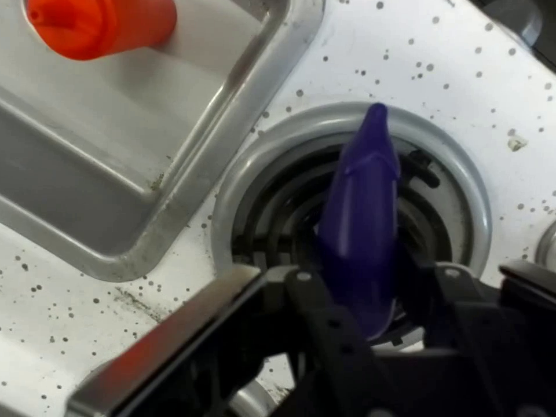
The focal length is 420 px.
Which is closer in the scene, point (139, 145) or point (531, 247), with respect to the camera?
point (531, 247)

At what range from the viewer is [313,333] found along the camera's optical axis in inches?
3.61

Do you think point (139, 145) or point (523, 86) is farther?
point (139, 145)

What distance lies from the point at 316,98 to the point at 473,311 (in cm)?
11.5

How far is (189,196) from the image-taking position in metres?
0.199

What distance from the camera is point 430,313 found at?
128 millimetres

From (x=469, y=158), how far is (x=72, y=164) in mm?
211

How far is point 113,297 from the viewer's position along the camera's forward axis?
0.226 meters

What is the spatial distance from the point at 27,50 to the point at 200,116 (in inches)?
4.00

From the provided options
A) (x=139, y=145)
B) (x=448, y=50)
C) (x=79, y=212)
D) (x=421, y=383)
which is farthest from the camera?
(x=139, y=145)

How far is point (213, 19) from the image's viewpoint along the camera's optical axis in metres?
0.239

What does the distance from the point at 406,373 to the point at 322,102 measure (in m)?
0.127

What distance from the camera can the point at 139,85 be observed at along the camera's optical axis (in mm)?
250

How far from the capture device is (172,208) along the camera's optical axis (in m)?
0.202

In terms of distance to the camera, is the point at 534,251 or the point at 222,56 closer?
the point at 534,251

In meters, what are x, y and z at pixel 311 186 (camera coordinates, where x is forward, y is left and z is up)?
(0.188, -0.015, 0.010)

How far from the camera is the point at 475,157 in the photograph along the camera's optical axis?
186mm

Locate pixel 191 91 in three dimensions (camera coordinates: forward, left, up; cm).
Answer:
(25.3, 5.1, 6.9)

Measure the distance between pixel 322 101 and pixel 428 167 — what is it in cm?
5.5

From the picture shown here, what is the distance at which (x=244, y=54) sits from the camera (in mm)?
238

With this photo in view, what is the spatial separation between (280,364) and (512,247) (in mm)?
132

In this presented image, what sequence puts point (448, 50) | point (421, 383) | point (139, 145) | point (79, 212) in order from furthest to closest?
1. point (139, 145)
2. point (79, 212)
3. point (448, 50)
4. point (421, 383)

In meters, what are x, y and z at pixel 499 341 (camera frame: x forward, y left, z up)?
(0.090, -0.047, -0.029)
